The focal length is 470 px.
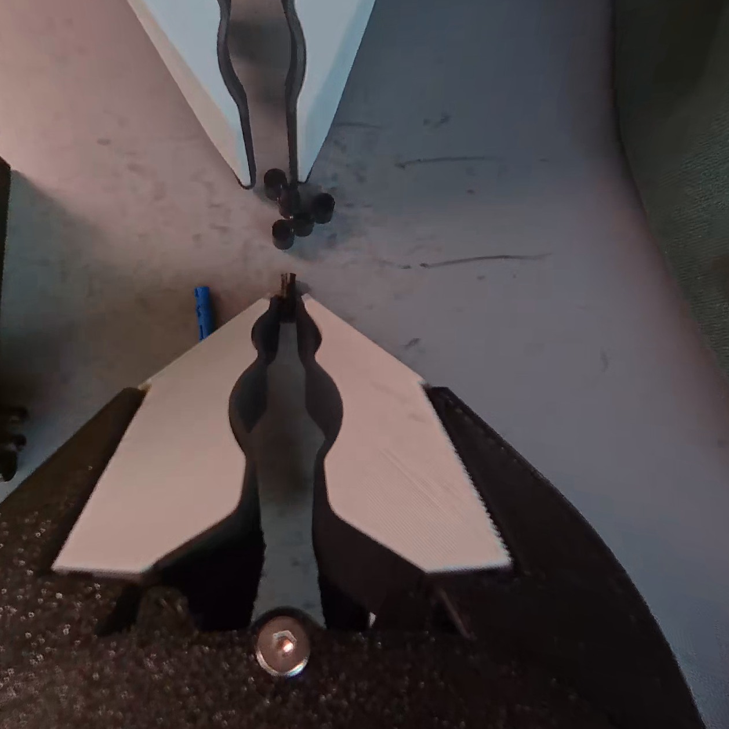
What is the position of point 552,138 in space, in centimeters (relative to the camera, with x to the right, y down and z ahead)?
(6.4, -8.1, 17.6)

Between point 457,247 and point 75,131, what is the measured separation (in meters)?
0.139

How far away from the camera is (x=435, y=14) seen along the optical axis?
0.174 m

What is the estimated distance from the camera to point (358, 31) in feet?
0.401

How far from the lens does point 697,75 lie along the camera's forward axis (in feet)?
0.500

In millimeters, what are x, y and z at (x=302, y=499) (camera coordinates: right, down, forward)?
(-21, 42, 146)

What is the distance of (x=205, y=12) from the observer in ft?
0.354

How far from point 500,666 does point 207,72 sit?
0.455ft

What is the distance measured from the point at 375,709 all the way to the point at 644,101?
19.4 cm

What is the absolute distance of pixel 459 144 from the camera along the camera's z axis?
0.170 metres

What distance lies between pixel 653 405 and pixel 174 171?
7.00 inches

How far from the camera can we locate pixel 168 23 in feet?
0.353

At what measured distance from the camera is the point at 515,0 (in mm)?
180

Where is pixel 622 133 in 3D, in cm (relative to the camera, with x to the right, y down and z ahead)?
(8.8, -8.2, 17.7)

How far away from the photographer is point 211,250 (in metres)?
0.150

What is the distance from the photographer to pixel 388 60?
169 millimetres
